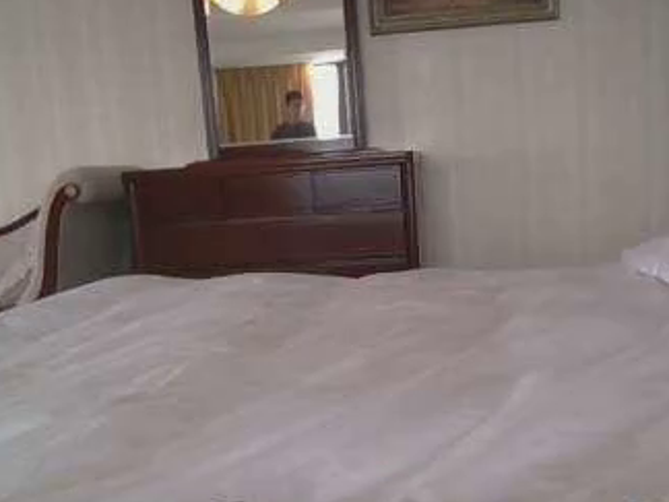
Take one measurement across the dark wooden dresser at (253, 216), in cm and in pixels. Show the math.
Physical span ≈ 114.5 cm
Edge pixels: (132, 220), (414, 212)
Apparent span = sqrt((414 - 132)^2 + (220 - 212)^2) = 282 px
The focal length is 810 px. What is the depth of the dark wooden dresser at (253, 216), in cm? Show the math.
Depth = focal length * physical span / apparent span = 810 * 114.5 / 282 = 328.9 cm
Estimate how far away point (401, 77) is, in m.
3.527
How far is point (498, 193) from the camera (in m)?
3.597
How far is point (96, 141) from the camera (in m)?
3.689
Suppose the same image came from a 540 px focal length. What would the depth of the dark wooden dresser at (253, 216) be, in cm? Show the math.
Depth = focal length * physical span / apparent span = 540 * 114.5 / 282 = 219.3 cm
